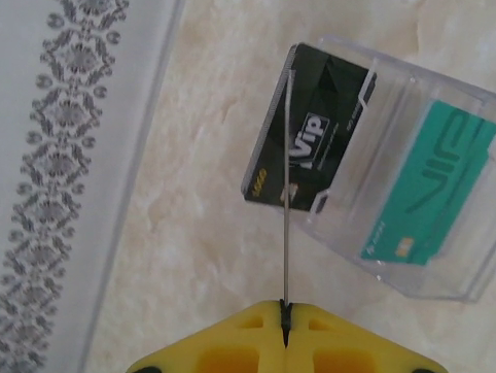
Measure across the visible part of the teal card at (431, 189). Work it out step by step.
Real span: about 8.4 cm
Edge pixels: (398, 261), (468, 112)
Span in pixels = sqrt((468 - 398)^2 + (261 - 112)^2) = 165 px
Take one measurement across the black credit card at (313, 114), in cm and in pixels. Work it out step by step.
Real span: about 8.9 cm
Edge pixels: (278, 205), (336, 57)
Span in pixels = sqrt((336 - 278)^2 + (205 - 57)^2) = 159 px
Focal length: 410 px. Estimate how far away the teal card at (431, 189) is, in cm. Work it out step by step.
Distance from the camera = focal length * real span / span in pixels = 410 * 8.4 / 165 = 20.9 cm
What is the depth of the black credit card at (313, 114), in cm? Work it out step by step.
Distance from the camera = focal length * real span / span in pixels = 410 * 8.9 / 159 = 22.9 cm
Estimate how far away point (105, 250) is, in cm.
51.9
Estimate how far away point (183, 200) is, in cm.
40.0
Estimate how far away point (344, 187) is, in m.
0.28
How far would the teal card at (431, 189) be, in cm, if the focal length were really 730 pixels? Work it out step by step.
Distance from the camera = focal length * real span / span in pixels = 730 * 8.4 / 165 = 37.2 cm
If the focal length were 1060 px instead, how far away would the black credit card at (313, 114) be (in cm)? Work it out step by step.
Distance from the camera = focal length * real span / span in pixels = 1060 * 8.9 / 159 = 59.3 cm
